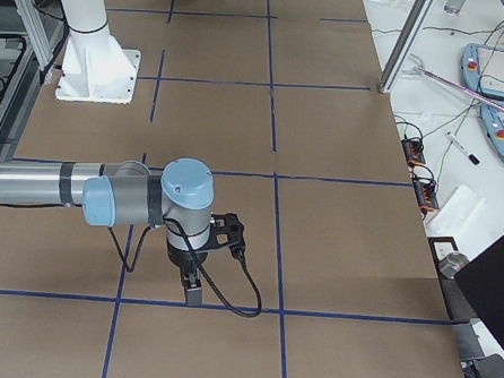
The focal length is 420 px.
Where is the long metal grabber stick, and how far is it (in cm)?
(416, 65), 168.8 cm
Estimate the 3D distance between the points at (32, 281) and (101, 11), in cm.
79.6
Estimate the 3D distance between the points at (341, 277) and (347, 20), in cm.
112.5
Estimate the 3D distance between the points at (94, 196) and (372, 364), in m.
0.745
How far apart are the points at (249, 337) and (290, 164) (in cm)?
53.5
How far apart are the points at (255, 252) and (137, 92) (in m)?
0.705
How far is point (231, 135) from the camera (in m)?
1.336
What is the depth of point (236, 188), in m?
1.216
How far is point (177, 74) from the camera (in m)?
1.501
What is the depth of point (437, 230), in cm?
123.7
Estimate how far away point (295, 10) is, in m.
1.725
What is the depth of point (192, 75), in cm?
149.6
